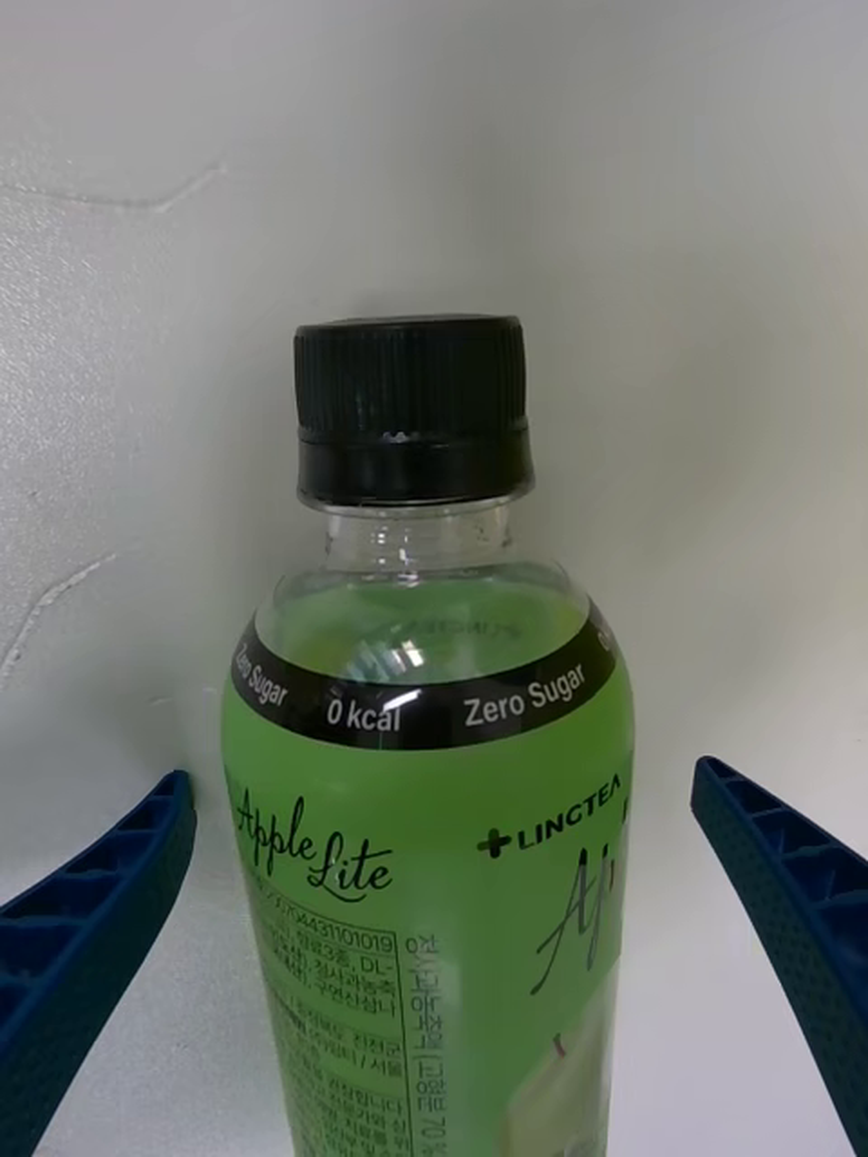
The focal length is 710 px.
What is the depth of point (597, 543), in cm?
15.2
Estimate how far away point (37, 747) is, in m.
0.13
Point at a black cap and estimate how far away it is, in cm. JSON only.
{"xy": [378, 411], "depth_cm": 8.4}
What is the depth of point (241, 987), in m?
0.16
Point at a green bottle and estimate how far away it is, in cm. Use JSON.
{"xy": [429, 772], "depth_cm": 8.2}
